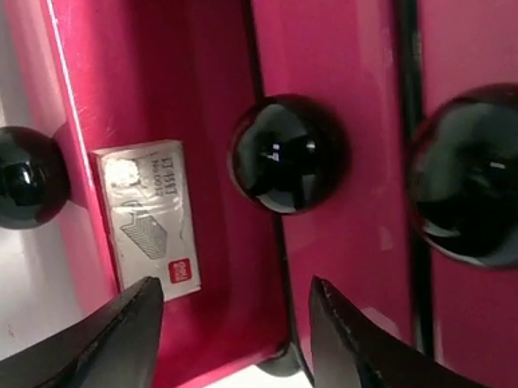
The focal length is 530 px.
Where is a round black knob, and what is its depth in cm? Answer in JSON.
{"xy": [503, 159], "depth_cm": 7.7}
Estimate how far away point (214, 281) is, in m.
0.212
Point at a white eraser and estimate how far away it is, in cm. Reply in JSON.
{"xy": [146, 200], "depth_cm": 17.9}
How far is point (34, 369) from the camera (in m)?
0.081
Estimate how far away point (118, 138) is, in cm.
19.4
